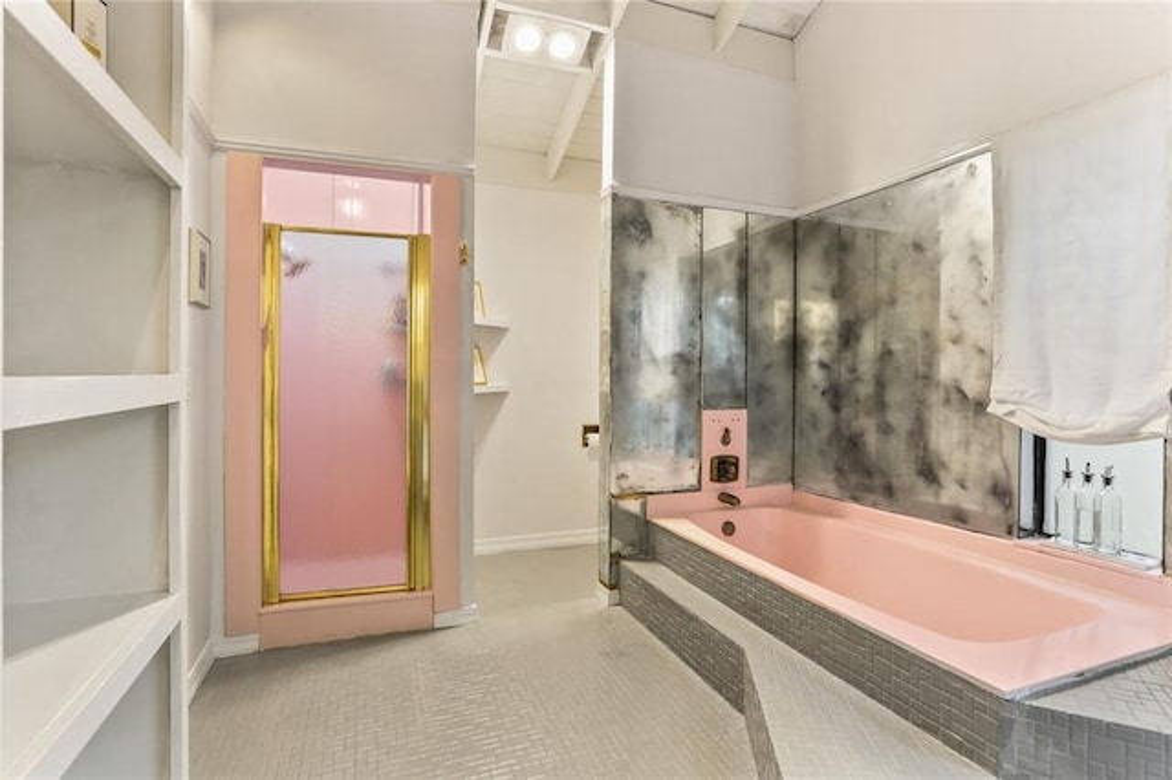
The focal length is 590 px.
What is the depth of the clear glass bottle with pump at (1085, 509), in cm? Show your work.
Edge pixels: (1086, 462), (1086, 546)
Actual size ≈ 29.7 cm
Size in pixels = 546 - 462 = 84 px
Depth = focal length * actual size / size in pixels = 590 * 29.7 / 84 = 208.6 cm
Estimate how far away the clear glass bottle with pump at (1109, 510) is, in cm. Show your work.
Edge pixels: (1108, 465), (1108, 554)
Actual size ≈ 30.4 cm
Size in pixels = 554 - 465 = 89 px
Depth = focal length * actual size / size in pixels = 590 * 30.4 / 89 = 201.5 cm
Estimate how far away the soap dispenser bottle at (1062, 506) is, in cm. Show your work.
Edge pixels: (1067, 457), (1064, 543)
Actual size ≈ 31.1 cm
Size in pixels = sqrt((1067 - 1064)^2 + (543 - 457)^2) = 86 px
Depth = focal length * actual size / size in pixels = 590 * 31.1 / 86 = 213.4 cm
